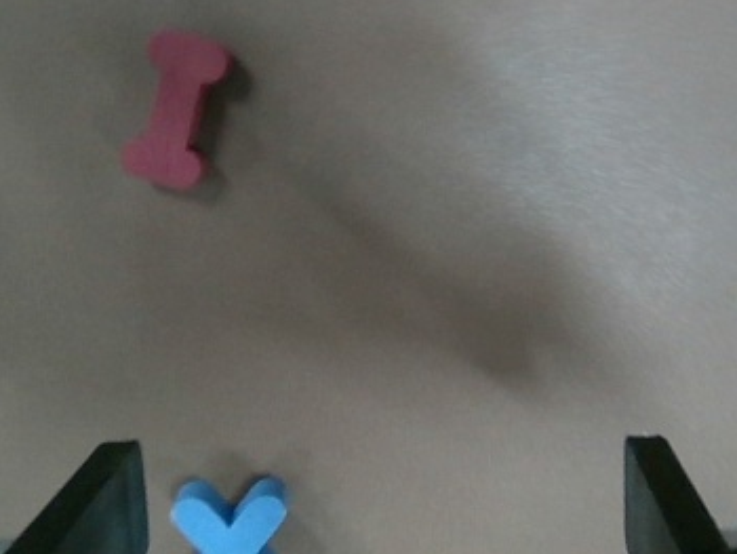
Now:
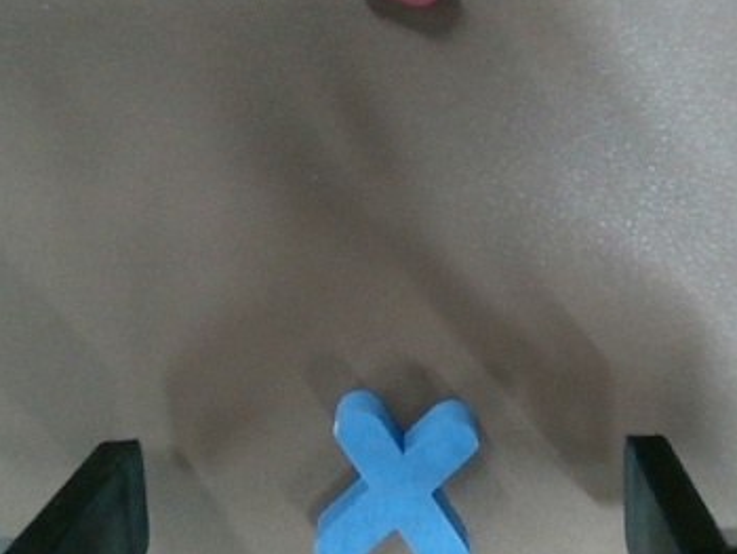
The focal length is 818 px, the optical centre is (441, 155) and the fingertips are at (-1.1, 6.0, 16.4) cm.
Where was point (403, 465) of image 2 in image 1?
[230, 537]
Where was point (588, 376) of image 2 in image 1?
[383, 442]
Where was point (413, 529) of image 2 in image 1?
out of view
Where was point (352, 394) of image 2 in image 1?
[187, 485]
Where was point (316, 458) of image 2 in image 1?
[168, 539]
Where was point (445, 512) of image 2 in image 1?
out of view
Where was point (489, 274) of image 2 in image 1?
[282, 373]
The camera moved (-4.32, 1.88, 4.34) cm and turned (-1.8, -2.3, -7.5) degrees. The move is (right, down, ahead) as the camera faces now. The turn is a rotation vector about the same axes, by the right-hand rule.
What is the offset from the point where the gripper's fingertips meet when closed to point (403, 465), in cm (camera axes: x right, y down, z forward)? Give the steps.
Match in image 1: (230, 537)
Lens distortion: small
Without the rotation = (230, 537) rotated by (1.8, 2.3, 7.5) degrees = (222, 475)
Parallax in x = 222 - 403 = -181 px
Pixels from centre = 222 - 441 = -219 px
Depth = (focal length × move right - pixels from centre × move ahead) / parallax = (818 × (-4.32) - (-219) × 4.34) / (-181) = (-3533.76 - (-950.46)) / (-181) = -2583.3 / (-181) = 14.3 cm
Right of the camera = (x - centre x) × depth / focal length = (403 - 441) × 14.3 / 818 = -0.7 cm
Down from the camera = (y - centre y) × depth / focal length = (465 - 155) × 14.3 / 818 = 5.4 cm
Offset = (right, down, depth) - fingertips = (-0.7, 5.4, 14.3) - (-1.1, 6.0, 16.4) = (0.4, -0.6, -2.1) cm
Between the fingers? yes
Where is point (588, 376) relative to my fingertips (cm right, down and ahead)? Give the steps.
Match in image 1: (383, 442)
Lens distortion: small
Without the rotation = (383, 442) rotated by (1.8, 2.3, 7.5) degrees = (381, 405)
Parallax in x = 381 - 588 = -207 px
Pixels from centre = 381 - 441 = -60 px
Depth = (focal length × move right - pixels from centre × move ahead) / parallax = (818 × (-4.32) - (-60) × 4.34) / (-207) = (-3533.76 - (-260.4)) / (-207) = -3273.36 / (-207) = 15.8 cm
Right of the camera = (x - centre x) × depth / focal length = (588 - 441) × 15.8 / 818 = 2.8 cm
Down from the camera = (y - centre y) × depth / focal length = (376 - 155) × 15.8 / 818 = 4.3 cm
Offset = (right, down, depth) - fingertips = (2.8, 4.3, 15.8) - (-1.1, 6.0, 16.4) = (3.9, -1.7, -0.6) cm
Between the fingers? maybe
